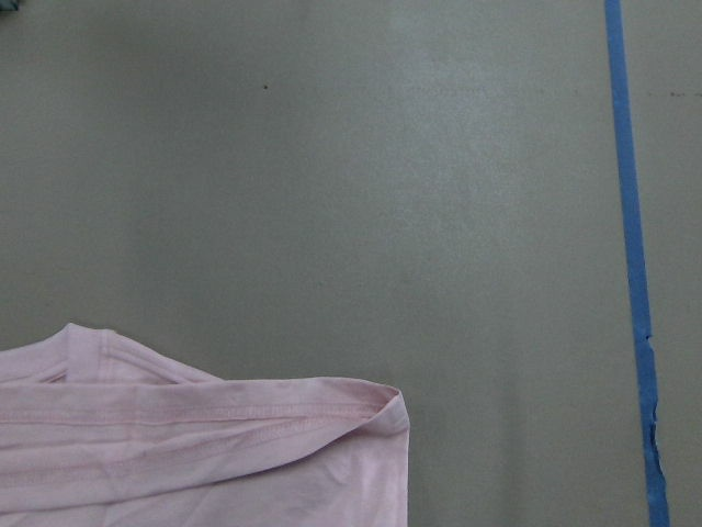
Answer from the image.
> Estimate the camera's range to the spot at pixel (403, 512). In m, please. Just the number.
0.254
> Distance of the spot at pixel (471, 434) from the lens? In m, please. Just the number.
0.263
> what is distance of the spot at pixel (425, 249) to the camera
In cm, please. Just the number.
28.6
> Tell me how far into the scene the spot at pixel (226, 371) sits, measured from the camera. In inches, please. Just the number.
10.7
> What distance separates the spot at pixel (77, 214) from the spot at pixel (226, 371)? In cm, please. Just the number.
12.7
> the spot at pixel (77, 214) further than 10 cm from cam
Yes.
